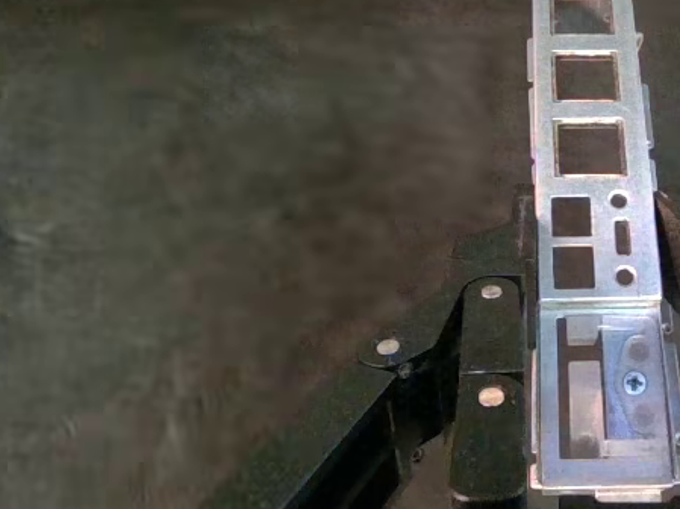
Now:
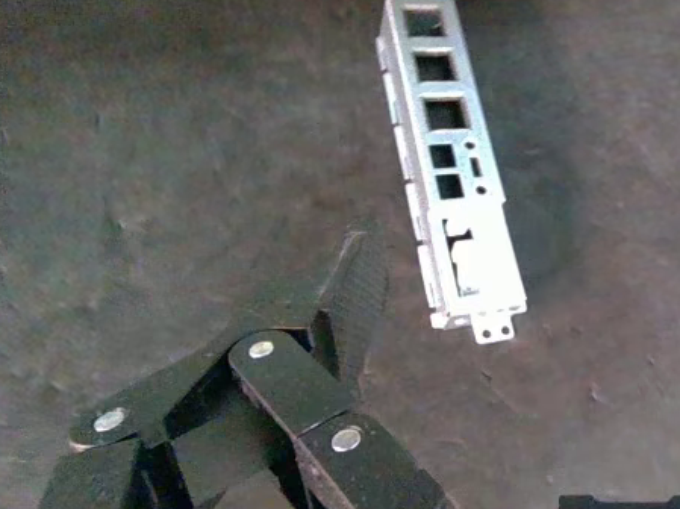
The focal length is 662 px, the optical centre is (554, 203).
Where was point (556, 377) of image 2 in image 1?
hidden
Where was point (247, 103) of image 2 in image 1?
[208, 84]
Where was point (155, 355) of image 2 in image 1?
[57, 416]
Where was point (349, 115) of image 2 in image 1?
[337, 106]
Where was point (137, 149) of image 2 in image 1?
[56, 135]
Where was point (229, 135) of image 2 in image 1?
[182, 123]
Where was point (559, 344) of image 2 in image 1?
hidden
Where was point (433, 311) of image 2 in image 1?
hidden
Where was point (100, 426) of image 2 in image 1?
on the gripper
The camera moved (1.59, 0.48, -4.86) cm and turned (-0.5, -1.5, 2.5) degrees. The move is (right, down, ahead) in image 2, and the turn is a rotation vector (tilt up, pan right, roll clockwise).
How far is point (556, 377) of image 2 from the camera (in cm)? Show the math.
Match in image 1: hidden, so can't triangulate
Estimated depth ≈ 24.1 cm
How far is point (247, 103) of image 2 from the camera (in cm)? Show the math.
Match in image 1: (208, 84)
Lens distortion: small
Corrected for the turn = (208, 84) rotated by (0.5, 1.5, -2.5) degrees = (224, 94)
Parallax in x = 224 - 247 = -23 px
Pixels from centre = 224 - 554 = -330 px
Depth = (focal length * move right - pixels from centre * move ahead) / parallax = (662 * 1.59 - (-330) * (-4.86)) / (-23) = (1052.58 - 1603.8) / (-23) = -551.22 / (-23) = 24.0 cm
